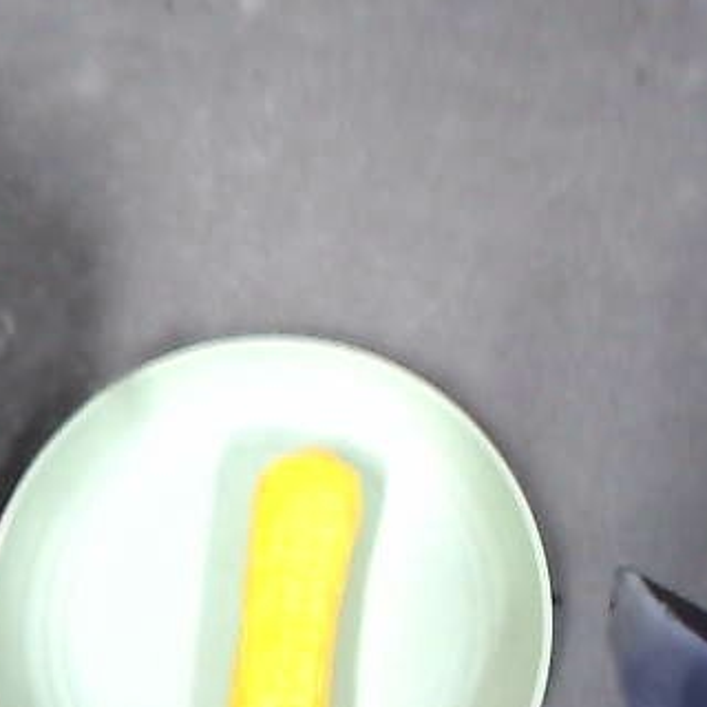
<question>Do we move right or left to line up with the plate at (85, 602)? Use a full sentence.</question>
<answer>Relative to the end effector, the plate at (85, 602) falls on the left.</answer>
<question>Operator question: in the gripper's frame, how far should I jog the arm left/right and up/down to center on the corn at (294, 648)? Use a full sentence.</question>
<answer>The sideways and vertical offset from the gripper's axis to the corn at (294, 648) is 1 mm left and 123 mm down.</answer>
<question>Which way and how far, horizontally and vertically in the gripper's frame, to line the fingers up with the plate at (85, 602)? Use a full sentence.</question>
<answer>In the gripper's frame, pointing the fingers straight at the plate at (85, 602) calls for a shift of 80 mm left and 133 mm down.</answer>
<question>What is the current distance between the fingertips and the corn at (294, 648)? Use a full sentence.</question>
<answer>From the fingertips, the distance to the corn at (294, 648) comes to 204 mm.</answer>
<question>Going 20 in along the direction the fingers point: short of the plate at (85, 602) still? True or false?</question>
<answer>false</answer>
